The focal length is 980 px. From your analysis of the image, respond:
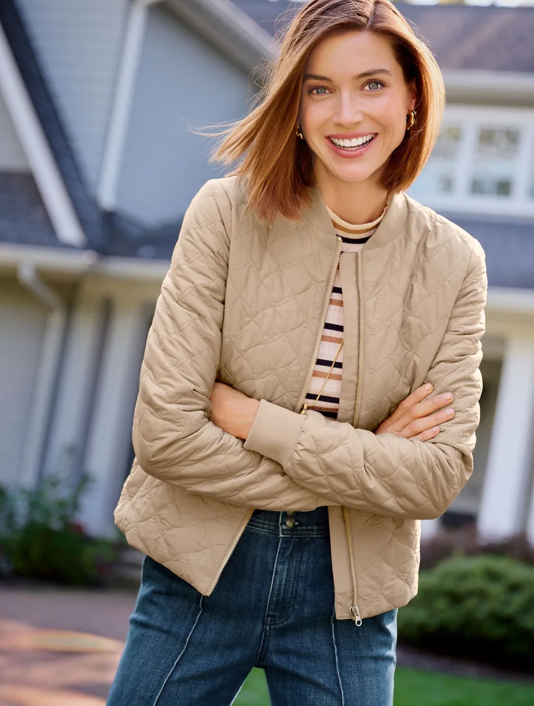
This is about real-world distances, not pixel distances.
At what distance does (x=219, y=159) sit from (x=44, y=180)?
7.75 m

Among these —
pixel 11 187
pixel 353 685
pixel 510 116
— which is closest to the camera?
pixel 353 685

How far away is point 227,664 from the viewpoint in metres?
2.12

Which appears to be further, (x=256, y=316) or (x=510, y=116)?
(x=510, y=116)

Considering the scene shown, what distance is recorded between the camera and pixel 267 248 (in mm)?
2177

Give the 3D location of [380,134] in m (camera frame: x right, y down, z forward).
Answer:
(0.25, -0.49, 2.17)

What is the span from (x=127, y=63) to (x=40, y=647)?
21.0 feet

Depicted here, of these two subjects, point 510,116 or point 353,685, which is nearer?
point 353,685

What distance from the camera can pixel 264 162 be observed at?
2141mm

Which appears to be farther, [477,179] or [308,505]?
[477,179]

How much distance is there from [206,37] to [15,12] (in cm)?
232

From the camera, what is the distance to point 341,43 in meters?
2.08

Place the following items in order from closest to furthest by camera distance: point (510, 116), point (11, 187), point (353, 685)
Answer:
1. point (353, 685)
2. point (11, 187)
3. point (510, 116)

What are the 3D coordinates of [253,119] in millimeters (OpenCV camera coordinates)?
(-28, -504, 2106)

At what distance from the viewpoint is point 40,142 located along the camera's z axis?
9.69 m

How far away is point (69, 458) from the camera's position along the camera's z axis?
9.95 metres

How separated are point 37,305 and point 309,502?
884cm

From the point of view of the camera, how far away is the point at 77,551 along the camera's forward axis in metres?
9.23

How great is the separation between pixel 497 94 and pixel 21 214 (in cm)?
605

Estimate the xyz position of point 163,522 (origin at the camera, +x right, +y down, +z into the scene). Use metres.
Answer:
(-0.22, 0.37, 2.12)

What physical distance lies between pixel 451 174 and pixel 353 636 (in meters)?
10.9

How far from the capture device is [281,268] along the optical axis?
2.17m

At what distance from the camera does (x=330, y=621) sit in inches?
84.2
